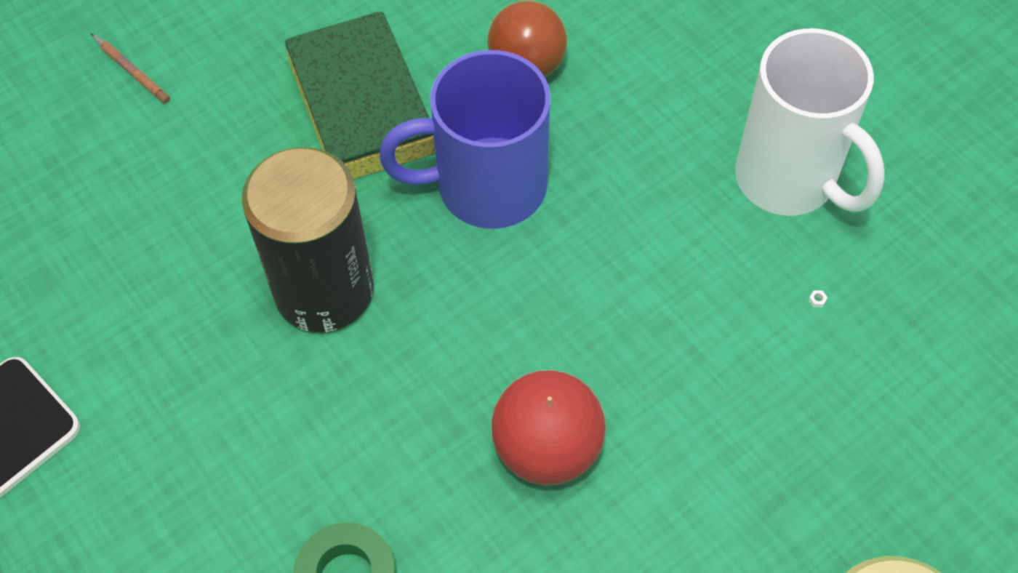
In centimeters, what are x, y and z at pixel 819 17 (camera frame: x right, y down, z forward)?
(23.0, -20.0, 98.7)

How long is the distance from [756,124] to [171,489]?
1.415 ft

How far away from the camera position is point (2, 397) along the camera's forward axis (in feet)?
2.733

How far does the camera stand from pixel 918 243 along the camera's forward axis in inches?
35.12

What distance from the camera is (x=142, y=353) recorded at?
85.7 cm

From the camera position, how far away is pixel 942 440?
823 millimetres

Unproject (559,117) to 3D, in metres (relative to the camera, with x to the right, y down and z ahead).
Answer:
(0.036, -0.120, 0.945)

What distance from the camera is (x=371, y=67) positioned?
0.932 m

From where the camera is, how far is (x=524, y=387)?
2.557 feet

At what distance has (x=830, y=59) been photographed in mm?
855

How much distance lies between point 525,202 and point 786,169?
0.171 m

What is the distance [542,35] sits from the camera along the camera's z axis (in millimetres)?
916

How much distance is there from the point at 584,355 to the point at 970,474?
0.810ft

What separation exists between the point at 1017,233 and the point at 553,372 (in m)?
0.344

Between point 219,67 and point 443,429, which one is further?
point 219,67

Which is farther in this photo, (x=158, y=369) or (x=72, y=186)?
(x=72, y=186)

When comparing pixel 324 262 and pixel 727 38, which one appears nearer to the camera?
pixel 324 262
